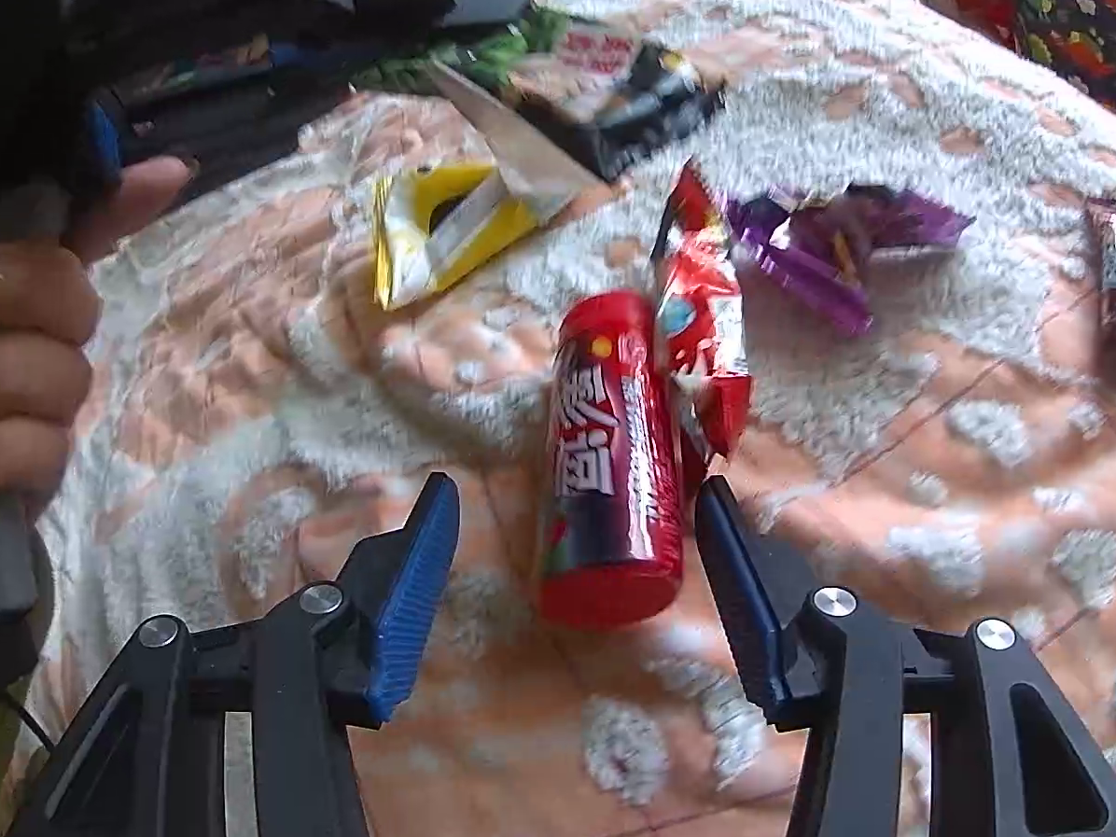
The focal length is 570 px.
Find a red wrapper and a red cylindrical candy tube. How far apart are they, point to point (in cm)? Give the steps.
Red wrapper: at (698, 327), depth ~ 13.2 cm
Red cylindrical candy tube: at (609, 524), depth ~ 11.0 cm
Offset across the image ~ 4.6 cm
Depth offset = 13.2 - 11.0 = 2.2 cm
Straight-line distance = sqrt(offset across the image**2 + depth offset**2) = sqrt(4.6**2 + 2.2**2) = 5.1 cm
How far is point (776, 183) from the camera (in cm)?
20.5
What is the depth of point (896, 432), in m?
0.134
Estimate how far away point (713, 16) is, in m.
0.295
